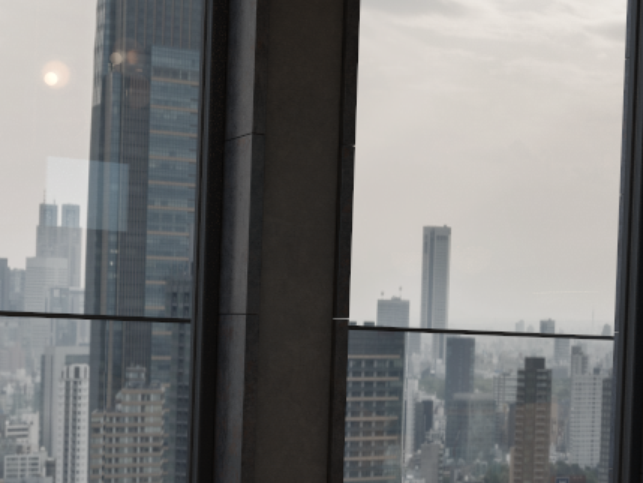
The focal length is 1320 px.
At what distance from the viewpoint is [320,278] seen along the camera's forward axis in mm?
4623

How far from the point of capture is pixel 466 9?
5.24m

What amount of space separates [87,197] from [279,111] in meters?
0.70

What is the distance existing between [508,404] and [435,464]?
407mm

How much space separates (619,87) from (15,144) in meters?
2.50

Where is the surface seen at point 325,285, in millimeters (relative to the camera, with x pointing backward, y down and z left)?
(-4634, 155, -17)

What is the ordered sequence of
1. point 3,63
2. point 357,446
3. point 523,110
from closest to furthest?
point 3,63 → point 357,446 → point 523,110

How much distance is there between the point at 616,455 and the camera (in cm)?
547

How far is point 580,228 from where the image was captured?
543 cm

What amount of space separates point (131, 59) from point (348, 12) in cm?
75

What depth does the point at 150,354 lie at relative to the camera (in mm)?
4638

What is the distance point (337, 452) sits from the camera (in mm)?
4590

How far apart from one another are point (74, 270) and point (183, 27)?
93 cm

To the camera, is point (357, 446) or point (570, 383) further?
point (570, 383)

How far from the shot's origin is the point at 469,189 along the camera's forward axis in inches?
205

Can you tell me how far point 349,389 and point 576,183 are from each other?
1.32 meters

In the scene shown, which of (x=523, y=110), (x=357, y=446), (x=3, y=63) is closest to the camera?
(x=3, y=63)

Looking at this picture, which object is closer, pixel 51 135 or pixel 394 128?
pixel 51 135

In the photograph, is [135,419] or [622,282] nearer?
[135,419]

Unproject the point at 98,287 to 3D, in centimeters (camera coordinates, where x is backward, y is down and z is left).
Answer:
(-457, 16, 74)

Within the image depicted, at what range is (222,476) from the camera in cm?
458

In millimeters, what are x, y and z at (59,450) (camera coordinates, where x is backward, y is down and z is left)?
(-4489, 698, 867)

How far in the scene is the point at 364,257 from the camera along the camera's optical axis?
5.00 meters
